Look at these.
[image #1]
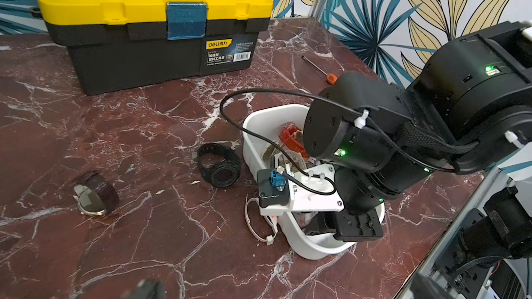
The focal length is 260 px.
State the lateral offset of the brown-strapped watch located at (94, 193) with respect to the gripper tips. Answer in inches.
Left 8.5 in
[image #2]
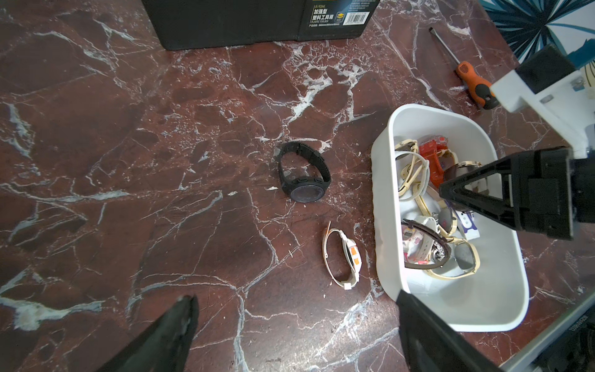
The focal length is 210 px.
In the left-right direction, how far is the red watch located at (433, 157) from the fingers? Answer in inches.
Right 7.6 in
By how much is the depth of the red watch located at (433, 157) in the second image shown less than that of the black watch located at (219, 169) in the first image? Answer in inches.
3.4 in
